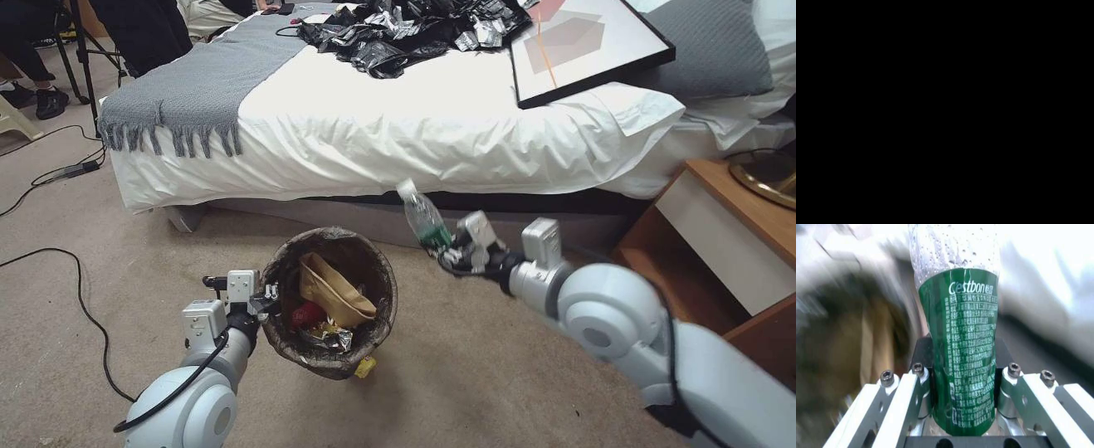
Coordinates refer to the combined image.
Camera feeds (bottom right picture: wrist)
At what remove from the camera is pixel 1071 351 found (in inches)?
14.79

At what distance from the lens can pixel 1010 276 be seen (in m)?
0.398

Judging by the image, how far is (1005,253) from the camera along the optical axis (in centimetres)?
38.1

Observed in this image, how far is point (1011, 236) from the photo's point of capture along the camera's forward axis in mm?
357

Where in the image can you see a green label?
[963, 348]
